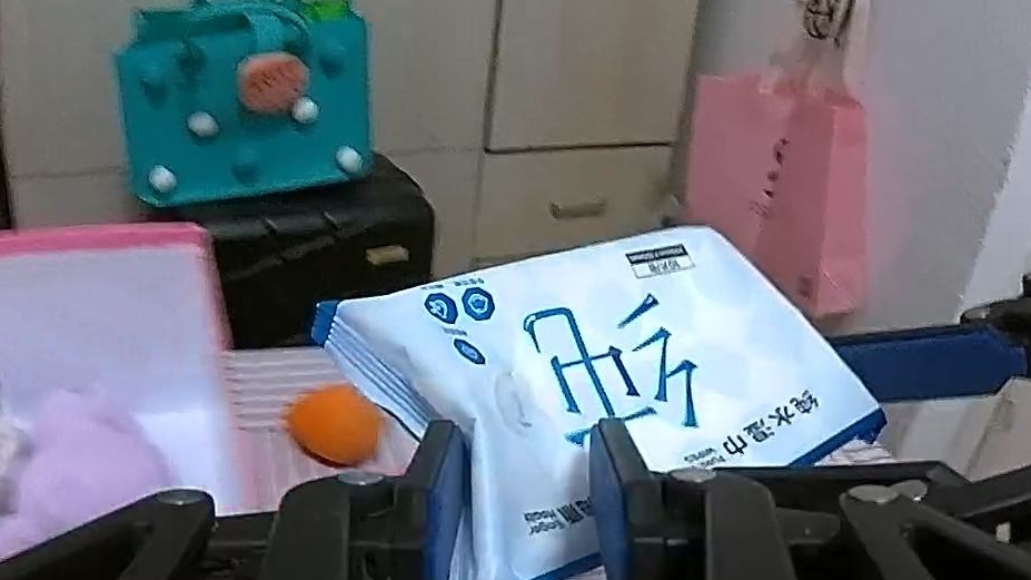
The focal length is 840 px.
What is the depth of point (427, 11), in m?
1.150
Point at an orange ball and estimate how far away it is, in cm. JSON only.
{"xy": [327, 421], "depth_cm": 39.7}
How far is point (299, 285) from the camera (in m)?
0.995
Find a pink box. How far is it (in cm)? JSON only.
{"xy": [117, 310], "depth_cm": 38.0}
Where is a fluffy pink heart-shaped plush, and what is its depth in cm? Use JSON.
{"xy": [92, 461], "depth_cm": 32.7}
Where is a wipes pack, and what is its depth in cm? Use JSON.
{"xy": [666, 335], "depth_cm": 19.3}
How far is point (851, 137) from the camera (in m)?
0.939
